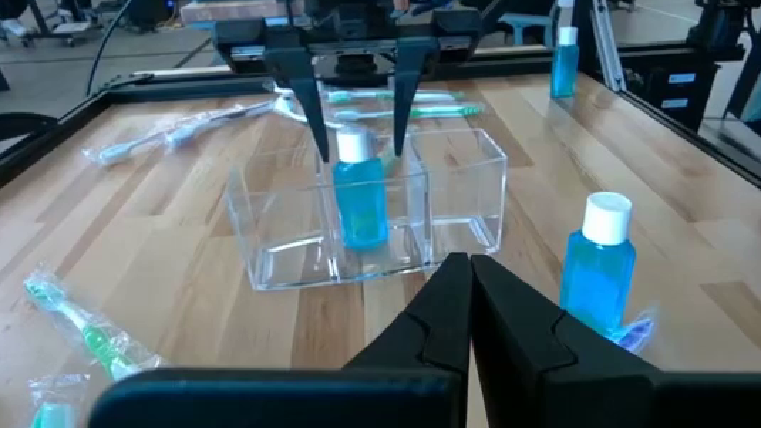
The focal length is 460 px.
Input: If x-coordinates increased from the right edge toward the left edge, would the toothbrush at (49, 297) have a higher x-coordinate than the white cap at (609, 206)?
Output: yes
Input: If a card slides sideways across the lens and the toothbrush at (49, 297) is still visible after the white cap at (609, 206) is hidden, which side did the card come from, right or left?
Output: right
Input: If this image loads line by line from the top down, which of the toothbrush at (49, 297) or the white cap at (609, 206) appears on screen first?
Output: the white cap
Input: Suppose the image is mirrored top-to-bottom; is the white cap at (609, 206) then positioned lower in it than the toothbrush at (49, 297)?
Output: yes
